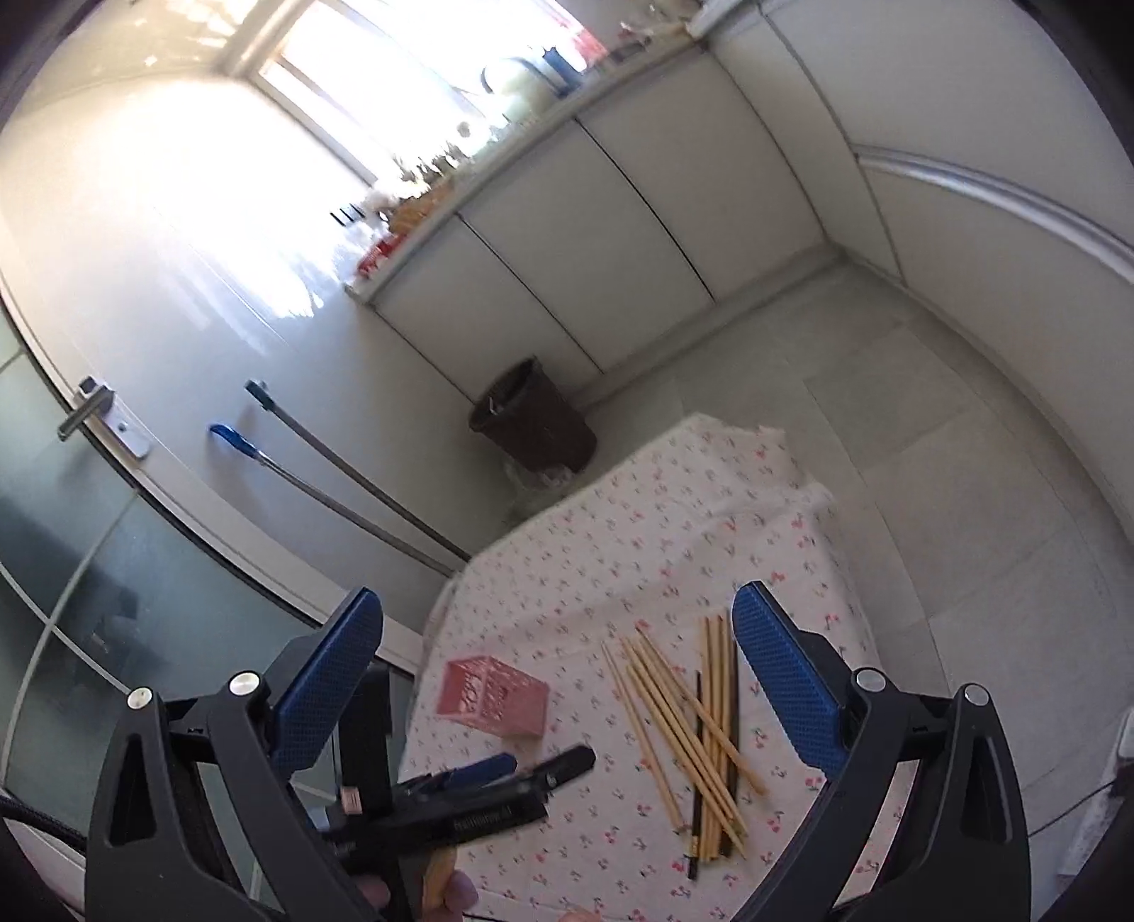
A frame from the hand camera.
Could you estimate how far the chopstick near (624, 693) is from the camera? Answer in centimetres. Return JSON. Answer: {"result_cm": 39.9}
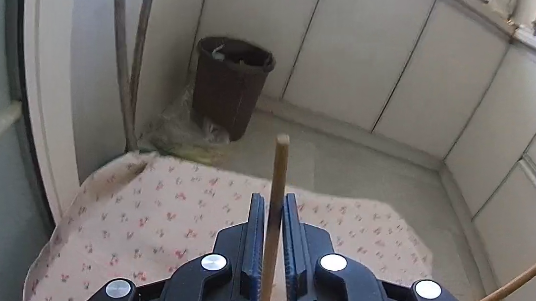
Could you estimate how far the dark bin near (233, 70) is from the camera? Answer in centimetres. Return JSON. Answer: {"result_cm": 88.0}
